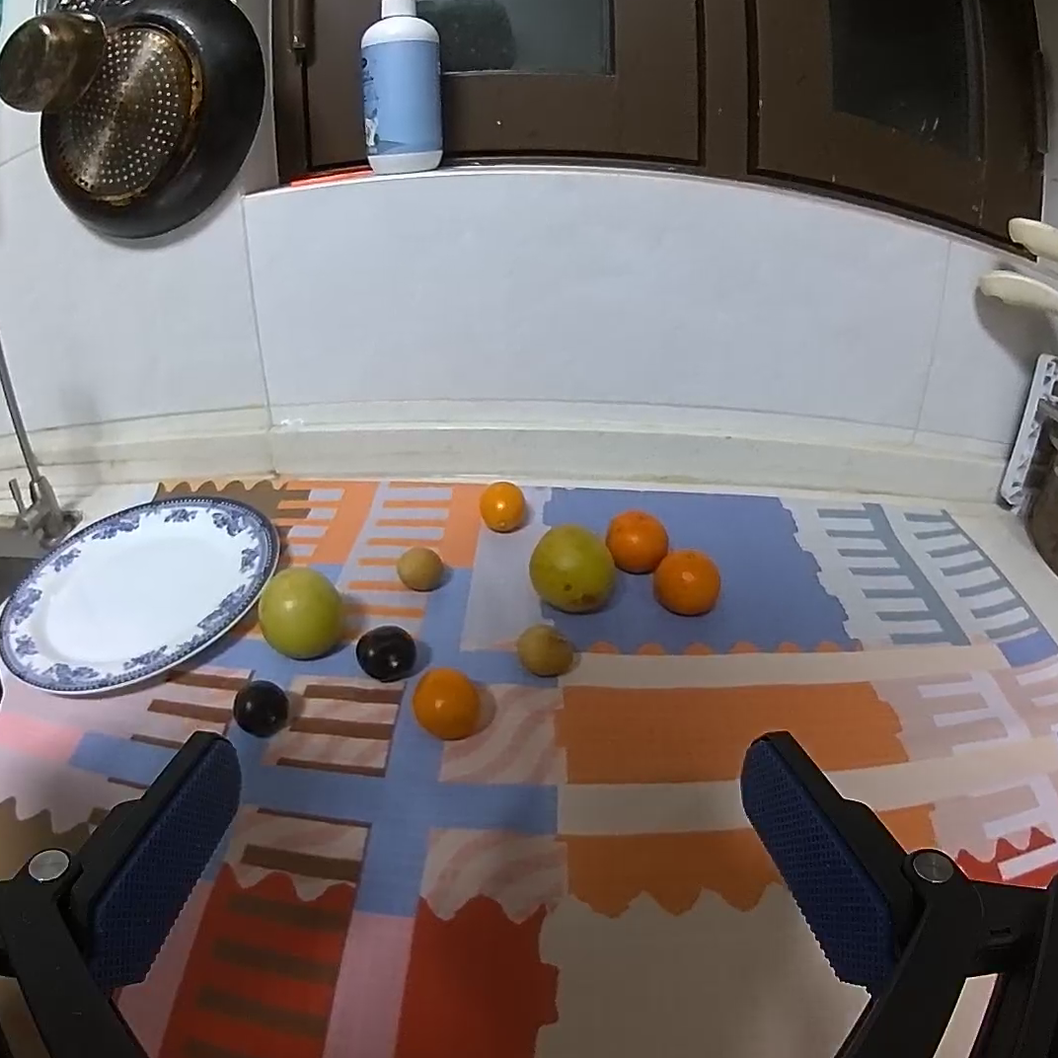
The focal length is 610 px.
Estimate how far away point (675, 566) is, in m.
0.343
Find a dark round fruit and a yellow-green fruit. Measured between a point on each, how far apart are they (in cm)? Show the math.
Dark round fruit: at (386, 651), depth ≈ 30.1 cm
Yellow-green fruit: at (298, 607), depth ≈ 30.8 cm
Offset across the image ≈ 5.3 cm
Depth offset = 30.8 - 30.1 = 0.7 cm
Distance = sqrt(offset across the image^2 + depth offset^2) = sqrt(5.3^2 + 0.7^2) = 5.3 cm
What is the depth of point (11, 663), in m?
0.292
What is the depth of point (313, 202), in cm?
39.8
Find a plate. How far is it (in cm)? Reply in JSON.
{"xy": [156, 580], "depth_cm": 38.3}
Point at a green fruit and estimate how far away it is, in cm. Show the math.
Position in the image: (545, 651)
Edge pixels: (523, 631), (565, 673)
Apparent size = sqrt((565 - 523)^2 + (673 - 631)^2) = 59 px
Real size ≈ 3.0 cm
Depth = focal length * real size / apparent size = 610 * 3.0 / 59 = 31.0 cm
